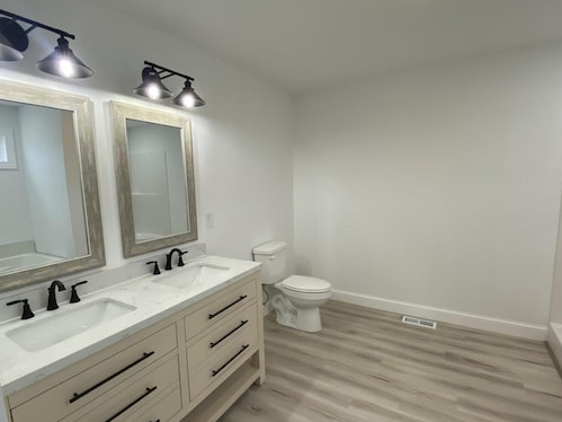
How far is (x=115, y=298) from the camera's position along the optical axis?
1443 millimetres

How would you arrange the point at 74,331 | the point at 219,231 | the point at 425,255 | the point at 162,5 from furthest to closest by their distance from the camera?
the point at 425,255, the point at 219,231, the point at 162,5, the point at 74,331

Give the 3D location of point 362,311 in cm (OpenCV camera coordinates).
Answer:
(83, 107, 324)

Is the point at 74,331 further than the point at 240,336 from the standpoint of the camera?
No

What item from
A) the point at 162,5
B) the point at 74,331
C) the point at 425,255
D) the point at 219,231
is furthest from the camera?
the point at 425,255

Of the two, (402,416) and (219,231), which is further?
(219,231)

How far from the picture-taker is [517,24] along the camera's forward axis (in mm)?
2189

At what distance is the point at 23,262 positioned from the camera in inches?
50.1

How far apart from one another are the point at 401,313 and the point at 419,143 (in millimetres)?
1683

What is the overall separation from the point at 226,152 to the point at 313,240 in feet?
5.17

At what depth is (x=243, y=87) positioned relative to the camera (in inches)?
107

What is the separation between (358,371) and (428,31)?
2453 millimetres

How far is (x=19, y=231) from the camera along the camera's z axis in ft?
4.19

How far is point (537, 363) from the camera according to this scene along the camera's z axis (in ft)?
7.88

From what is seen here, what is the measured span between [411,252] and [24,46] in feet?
10.6

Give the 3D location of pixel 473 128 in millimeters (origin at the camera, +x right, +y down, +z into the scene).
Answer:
(1622, -701, 2777)

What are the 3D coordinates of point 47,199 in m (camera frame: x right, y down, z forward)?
(-1.17, -0.06, 1.39)

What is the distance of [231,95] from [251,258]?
147cm

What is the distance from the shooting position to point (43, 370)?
0.88 metres

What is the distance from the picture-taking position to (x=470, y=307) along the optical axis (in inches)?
115

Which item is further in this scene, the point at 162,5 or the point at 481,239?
the point at 481,239

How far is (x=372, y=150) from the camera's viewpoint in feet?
10.4

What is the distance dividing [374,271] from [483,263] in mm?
933
